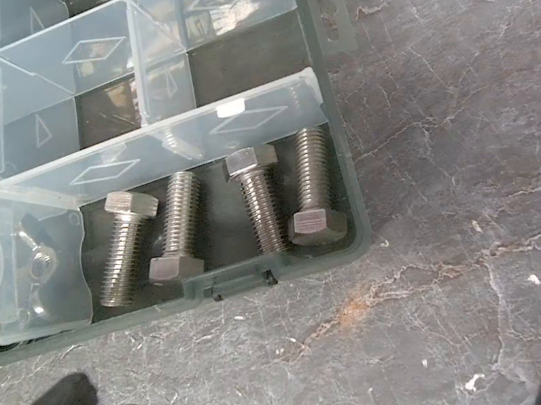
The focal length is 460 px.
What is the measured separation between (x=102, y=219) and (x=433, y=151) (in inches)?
6.82

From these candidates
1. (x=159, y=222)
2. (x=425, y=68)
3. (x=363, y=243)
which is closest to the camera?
(x=363, y=243)

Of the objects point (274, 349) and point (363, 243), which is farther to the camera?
point (274, 349)

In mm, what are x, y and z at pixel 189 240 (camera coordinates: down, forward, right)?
(15, 225, -37)

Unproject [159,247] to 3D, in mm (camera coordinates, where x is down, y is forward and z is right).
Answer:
(19, 239, -54)

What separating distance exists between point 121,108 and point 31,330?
0.114 meters

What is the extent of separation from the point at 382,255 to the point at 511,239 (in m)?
0.056

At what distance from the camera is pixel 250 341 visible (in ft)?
0.732

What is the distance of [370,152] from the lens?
216mm

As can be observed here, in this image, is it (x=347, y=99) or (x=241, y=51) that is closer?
(x=347, y=99)

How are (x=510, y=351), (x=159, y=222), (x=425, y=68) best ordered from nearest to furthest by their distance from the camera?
(x=510, y=351)
(x=425, y=68)
(x=159, y=222)

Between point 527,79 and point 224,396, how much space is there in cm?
19.6

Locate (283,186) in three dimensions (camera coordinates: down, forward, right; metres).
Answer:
(-0.008, 0.222, 0.007)

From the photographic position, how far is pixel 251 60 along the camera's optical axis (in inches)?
9.55

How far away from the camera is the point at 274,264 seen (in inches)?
6.95

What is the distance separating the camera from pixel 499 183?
0.642 feet

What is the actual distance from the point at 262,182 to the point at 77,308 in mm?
107

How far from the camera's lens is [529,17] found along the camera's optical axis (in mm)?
200

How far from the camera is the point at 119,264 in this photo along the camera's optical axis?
229mm

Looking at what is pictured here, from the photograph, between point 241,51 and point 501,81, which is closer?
point 501,81

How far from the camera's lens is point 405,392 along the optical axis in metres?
0.198

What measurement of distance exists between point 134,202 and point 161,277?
38 millimetres

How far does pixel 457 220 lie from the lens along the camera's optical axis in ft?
0.654
